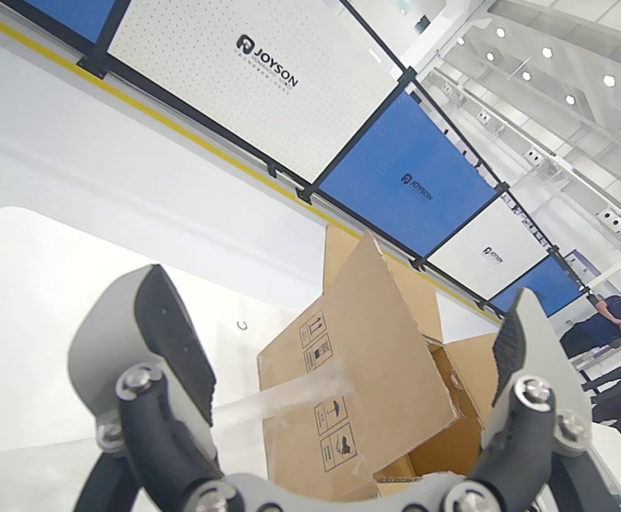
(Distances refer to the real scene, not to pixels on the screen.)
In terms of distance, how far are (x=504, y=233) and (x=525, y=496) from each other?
12.733 feet

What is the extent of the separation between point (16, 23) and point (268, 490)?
2.559m

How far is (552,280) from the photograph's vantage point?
4.091 m

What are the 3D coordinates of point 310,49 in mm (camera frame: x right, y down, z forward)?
(0, -1199, 2070)

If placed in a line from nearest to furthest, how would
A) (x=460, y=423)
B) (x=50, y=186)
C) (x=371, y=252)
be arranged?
(x=371, y=252), (x=460, y=423), (x=50, y=186)

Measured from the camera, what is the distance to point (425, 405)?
0.900 feet

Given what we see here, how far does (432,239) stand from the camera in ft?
10.868

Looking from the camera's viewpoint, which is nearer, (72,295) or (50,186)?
(72,295)

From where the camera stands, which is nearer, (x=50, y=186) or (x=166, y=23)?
(x=50, y=186)

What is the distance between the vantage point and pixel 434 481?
61mm

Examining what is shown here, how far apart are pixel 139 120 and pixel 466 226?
9.121 feet

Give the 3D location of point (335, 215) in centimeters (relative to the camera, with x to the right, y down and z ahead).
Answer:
(21.3, -33.9, 292.0)

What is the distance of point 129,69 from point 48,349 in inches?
82.10

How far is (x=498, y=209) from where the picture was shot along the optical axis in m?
3.169

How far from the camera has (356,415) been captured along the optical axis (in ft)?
1.089

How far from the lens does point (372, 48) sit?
2.152 m

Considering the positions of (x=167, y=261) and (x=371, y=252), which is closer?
(x=371, y=252)

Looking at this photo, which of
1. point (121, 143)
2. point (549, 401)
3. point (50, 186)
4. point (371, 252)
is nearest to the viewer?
point (549, 401)

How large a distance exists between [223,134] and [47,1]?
40.51 inches

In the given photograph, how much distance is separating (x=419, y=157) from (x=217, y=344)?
8.353ft

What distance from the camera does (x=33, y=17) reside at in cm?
175.9

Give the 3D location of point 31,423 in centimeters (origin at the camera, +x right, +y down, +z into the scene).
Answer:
(-25.3, 15.0, 31.4)

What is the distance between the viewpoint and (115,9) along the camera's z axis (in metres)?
1.797
